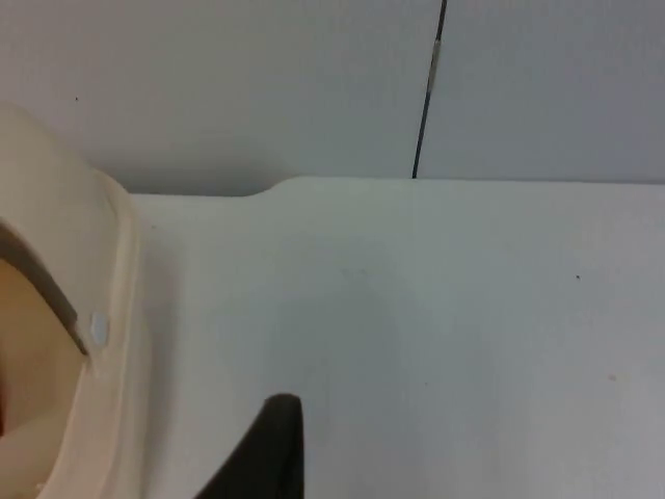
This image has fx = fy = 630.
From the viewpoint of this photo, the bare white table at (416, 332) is 49.1 cm away.
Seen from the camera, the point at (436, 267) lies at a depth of 53.2 cm.
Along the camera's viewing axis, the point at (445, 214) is 57.1 cm out.
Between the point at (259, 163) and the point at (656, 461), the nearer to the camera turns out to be the point at (656, 461).
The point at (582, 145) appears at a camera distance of 55.3 cm.
